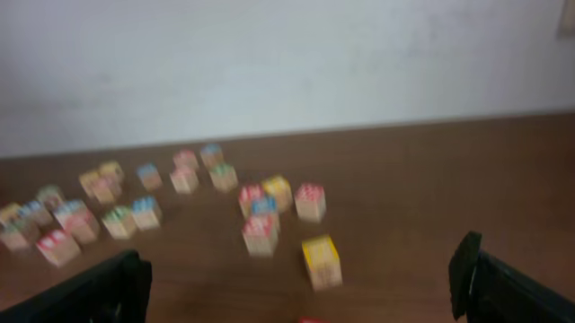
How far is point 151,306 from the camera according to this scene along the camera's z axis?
0.993 ft

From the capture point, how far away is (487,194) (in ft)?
1.206

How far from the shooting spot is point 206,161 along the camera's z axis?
0.562 metres

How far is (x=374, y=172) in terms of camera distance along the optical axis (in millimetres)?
454

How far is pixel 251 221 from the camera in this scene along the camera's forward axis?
34.9 centimetres

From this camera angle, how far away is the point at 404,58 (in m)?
0.534

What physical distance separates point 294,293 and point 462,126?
17.85 inches

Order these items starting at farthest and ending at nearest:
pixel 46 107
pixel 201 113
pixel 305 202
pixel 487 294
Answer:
pixel 46 107
pixel 201 113
pixel 305 202
pixel 487 294

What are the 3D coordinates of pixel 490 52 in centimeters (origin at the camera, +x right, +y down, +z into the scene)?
(36.1, -19.0, 50.5)

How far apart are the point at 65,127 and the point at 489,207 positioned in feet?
3.037

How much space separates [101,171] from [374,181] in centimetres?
50.2

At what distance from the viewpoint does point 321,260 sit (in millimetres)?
280

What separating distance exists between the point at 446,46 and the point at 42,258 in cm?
72.1

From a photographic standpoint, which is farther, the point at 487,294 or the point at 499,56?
the point at 499,56

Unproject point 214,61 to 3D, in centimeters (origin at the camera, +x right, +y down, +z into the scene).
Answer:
(-14.6, -20.4, 59.9)

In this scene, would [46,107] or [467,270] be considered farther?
[46,107]

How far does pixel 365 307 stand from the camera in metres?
0.263

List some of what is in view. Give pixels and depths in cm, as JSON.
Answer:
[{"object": "white wall", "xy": [287, 62], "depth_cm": 57.5}]
